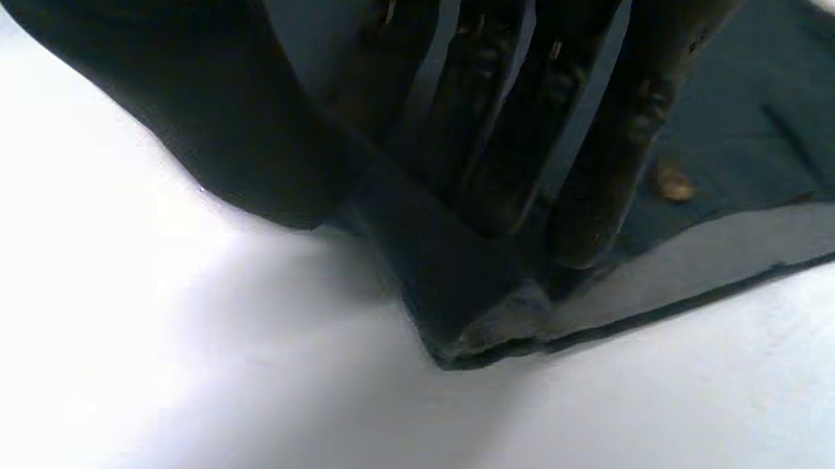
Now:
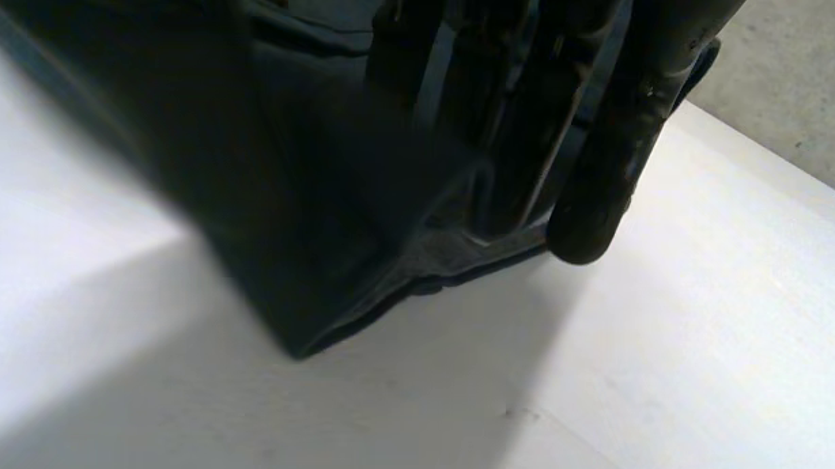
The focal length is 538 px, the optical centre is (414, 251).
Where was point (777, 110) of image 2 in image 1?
out of view
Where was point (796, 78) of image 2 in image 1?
out of view
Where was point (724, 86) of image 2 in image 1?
out of view
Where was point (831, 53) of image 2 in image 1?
out of view
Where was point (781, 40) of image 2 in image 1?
out of view
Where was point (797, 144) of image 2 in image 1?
out of view
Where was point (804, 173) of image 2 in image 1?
out of view
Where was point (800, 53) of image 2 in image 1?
out of view
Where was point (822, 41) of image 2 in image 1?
out of view
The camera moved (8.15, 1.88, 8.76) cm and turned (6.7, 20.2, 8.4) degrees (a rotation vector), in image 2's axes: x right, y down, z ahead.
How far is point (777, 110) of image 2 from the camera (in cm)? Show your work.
Match in image 1: out of view, so can't triangulate
Estimated depth ≈ 53.4 cm
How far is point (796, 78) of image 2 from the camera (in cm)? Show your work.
Match in image 1: out of view, so can't triangulate
Estimated depth ≈ 51.7 cm
